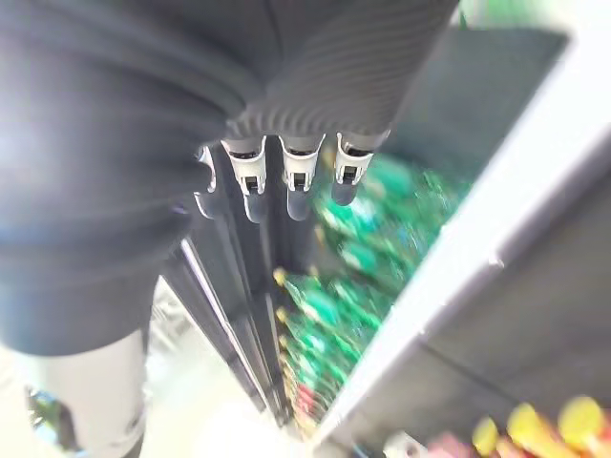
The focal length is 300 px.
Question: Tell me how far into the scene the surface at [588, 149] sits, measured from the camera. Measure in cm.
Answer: Roughly 18.1 cm from the viewpoint.

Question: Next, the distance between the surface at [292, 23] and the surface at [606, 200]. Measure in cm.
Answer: My estimate is 25.4 cm.

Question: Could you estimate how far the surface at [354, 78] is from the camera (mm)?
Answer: Close to 61 mm.

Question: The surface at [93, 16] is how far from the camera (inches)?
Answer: The surface at [93, 16] sits about 1.5 in away.

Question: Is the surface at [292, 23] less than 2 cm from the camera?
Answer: No.

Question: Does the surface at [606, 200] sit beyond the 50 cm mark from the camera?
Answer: No.

